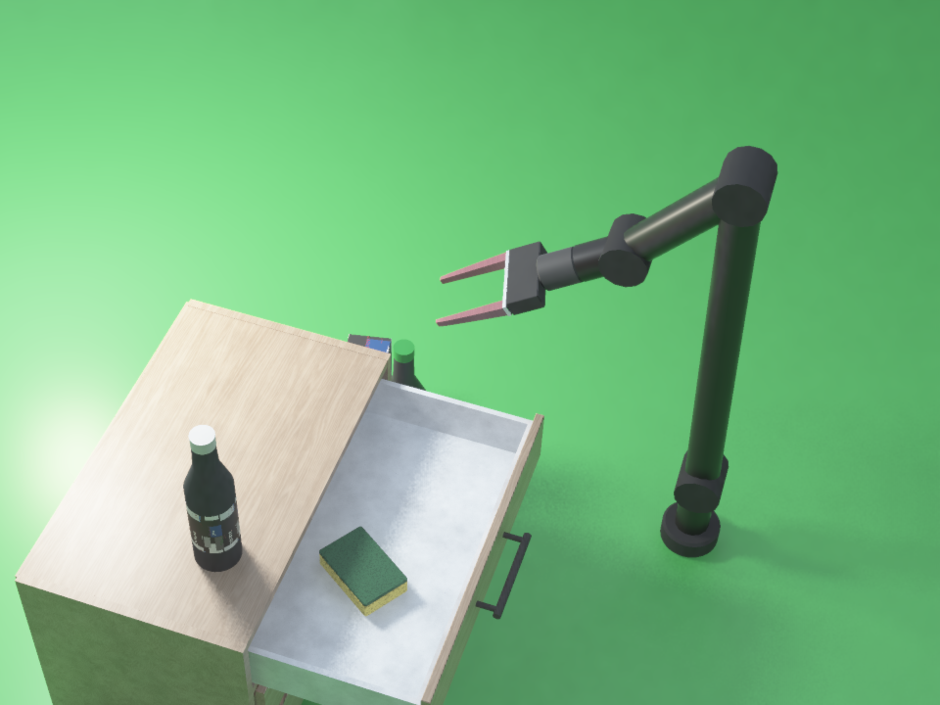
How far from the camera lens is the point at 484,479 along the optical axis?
7.404 ft

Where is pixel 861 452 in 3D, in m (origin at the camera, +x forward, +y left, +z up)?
(2.598, -0.618, -0.159)

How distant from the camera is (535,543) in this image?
2.46 meters

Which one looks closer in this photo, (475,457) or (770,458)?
(475,457)

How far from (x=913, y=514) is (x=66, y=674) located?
4.183ft

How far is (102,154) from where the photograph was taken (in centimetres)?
300.3

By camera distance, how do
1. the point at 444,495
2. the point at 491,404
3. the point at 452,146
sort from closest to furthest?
1. the point at 444,495
2. the point at 491,404
3. the point at 452,146

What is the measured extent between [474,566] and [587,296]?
0.84 m

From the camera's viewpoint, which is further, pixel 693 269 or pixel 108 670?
pixel 693 269

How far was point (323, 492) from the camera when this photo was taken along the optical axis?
2114 mm

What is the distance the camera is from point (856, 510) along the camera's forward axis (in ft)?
8.27

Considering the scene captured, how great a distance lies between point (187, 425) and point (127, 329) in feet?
1.95

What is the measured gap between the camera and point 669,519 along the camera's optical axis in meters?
2.46

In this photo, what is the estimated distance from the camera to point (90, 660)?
6.859 feet

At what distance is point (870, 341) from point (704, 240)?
34.8cm

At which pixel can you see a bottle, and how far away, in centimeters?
(211, 504), 191.9 centimeters

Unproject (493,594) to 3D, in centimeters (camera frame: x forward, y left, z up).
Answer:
(239.7, -3.5, -35.3)

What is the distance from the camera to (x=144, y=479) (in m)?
2.11
